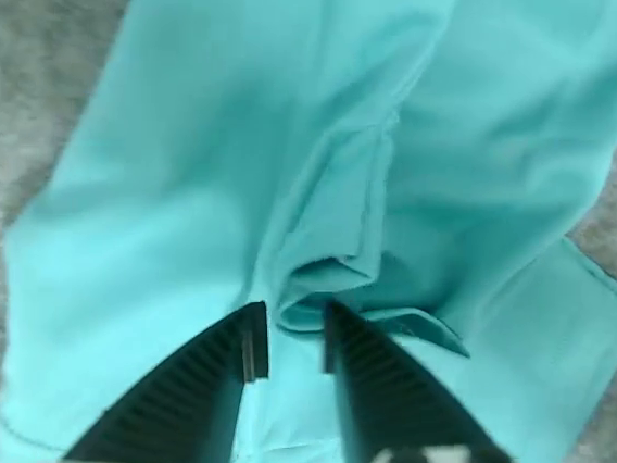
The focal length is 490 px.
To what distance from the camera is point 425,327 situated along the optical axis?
171 mm

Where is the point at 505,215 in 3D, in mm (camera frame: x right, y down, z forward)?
(69, -5, 173)

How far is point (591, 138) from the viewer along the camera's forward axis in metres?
0.164

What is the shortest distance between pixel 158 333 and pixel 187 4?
10.0 cm

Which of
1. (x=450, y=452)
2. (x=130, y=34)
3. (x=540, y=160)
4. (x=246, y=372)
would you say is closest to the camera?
(x=450, y=452)

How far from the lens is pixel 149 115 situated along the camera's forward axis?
150 millimetres

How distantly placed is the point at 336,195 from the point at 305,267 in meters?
0.022

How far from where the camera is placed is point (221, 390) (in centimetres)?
10.0

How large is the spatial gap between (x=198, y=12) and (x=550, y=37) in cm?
10.6

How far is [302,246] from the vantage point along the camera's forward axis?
13.2 cm

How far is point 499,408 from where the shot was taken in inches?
8.21

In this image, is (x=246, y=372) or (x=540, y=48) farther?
(x=540, y=48)

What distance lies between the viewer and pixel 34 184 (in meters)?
0.162

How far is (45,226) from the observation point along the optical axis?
149mm

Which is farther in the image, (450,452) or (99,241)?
(99,241)

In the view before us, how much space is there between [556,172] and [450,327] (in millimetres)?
64

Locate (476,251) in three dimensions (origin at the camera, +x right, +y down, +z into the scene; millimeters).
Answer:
(59, 7, 176)

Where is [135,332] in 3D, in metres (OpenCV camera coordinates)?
(-0.055, 0.032, 0.155)

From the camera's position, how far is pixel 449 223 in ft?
0.571

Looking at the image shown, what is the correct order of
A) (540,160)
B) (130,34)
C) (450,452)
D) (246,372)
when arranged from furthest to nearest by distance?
(540,160), (130,34), (246,372), (450,452)

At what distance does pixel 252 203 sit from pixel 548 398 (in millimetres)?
152

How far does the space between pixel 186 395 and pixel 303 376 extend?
0.301 feet

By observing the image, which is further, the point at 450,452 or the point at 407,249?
the point at 407,249
